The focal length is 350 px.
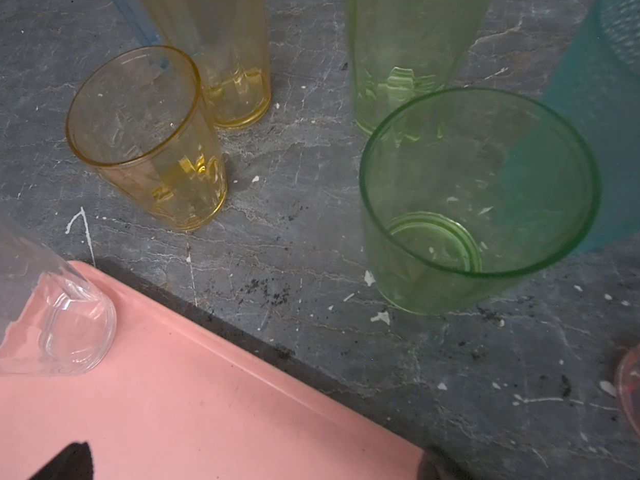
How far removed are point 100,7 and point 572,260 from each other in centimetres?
50.8

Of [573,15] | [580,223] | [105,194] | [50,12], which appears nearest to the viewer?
[580,223]

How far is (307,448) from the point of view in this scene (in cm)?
18.8

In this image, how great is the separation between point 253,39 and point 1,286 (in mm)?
207

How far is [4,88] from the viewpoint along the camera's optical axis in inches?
13.45

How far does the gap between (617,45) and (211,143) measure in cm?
17.9

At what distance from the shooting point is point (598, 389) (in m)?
0.203

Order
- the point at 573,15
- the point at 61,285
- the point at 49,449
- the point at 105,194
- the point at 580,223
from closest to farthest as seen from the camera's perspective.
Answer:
the point at 580,223, the point at 61,285, the point at 49,449, the point at 105,194, the point at 573,15

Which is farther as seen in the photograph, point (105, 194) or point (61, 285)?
point (105, 194)

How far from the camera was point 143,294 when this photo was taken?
0.232 metres

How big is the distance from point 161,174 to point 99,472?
0.173m

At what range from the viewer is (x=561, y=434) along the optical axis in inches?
7.63

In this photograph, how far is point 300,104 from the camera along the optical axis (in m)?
0.296

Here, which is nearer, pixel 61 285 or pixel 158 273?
pixel 61 285

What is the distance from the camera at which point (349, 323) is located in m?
0.219

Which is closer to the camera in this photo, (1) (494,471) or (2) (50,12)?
(1) (494,471)

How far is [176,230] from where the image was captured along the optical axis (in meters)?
0.252

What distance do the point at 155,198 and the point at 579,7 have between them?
34.2 centimetres

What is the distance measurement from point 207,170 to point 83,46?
293 millimetres

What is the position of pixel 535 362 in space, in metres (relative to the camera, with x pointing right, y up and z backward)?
(0.112, -0.062, -0.208)

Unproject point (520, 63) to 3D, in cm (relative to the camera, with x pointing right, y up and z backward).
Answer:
(14.2, 12.1, -29.7)

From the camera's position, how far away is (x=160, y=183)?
7.36 inches

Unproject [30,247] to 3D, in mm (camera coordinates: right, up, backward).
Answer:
(-140, -3, -144)
